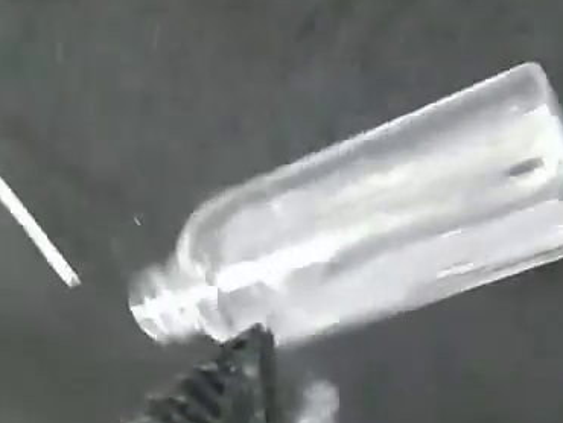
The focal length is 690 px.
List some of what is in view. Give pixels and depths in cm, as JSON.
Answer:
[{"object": "uncapped bottle", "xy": [370, 207], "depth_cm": 18.5}]

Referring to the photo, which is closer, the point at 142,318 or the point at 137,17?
the point at 137,17

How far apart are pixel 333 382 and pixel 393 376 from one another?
0.73 inches

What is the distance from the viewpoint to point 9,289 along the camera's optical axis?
21.2 cm

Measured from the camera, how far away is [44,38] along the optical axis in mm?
179

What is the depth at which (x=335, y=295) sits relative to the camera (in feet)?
0.647

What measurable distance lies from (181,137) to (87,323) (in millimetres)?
69

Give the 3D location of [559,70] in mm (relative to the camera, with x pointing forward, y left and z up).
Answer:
(164, -66, 34)

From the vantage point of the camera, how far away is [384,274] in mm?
192

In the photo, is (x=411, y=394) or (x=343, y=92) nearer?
(x=343, y=92)

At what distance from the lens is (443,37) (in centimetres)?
16.5

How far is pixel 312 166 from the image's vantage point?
0.599 ft

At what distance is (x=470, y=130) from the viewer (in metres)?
0.172

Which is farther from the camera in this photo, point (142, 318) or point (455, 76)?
point (142, 318)

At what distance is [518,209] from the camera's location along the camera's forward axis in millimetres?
179

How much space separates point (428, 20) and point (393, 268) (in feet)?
0.219

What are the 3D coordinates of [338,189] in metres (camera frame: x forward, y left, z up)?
(0.184, -0.015, 0.006)

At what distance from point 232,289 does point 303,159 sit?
4.6cm
